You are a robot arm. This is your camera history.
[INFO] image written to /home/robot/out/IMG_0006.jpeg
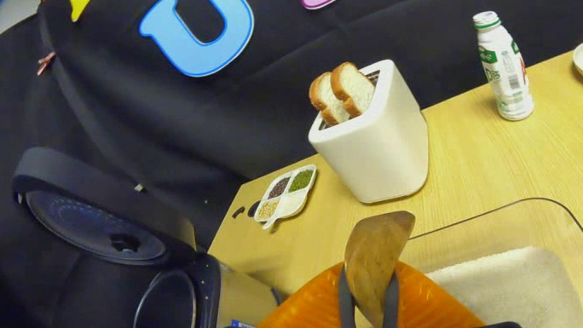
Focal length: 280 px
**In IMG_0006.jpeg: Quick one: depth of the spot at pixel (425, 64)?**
0.533 meters

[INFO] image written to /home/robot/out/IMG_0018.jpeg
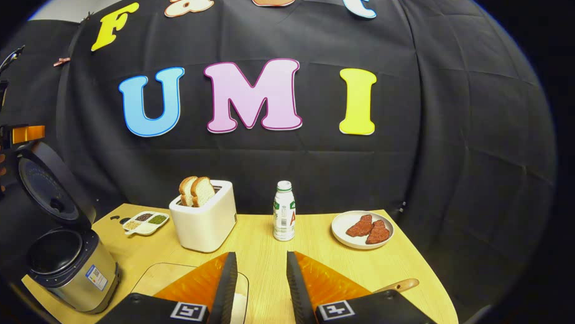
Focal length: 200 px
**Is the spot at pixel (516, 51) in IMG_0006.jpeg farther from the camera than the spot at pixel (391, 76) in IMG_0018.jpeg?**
no

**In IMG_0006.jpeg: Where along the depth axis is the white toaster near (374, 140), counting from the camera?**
0.328 meters

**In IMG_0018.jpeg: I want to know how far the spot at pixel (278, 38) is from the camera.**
0.660 meters

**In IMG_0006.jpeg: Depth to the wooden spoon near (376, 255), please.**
0.113 meters

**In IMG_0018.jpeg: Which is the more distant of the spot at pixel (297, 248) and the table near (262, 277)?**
the spot at pixel (297, 248)

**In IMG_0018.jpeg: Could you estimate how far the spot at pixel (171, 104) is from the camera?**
0.655 meters

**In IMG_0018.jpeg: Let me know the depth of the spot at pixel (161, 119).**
0.660 meters

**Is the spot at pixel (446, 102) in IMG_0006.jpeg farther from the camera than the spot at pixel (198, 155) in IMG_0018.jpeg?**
no

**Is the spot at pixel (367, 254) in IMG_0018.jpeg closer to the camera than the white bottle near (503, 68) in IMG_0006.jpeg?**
no

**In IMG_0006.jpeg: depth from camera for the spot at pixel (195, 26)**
0.590 meters

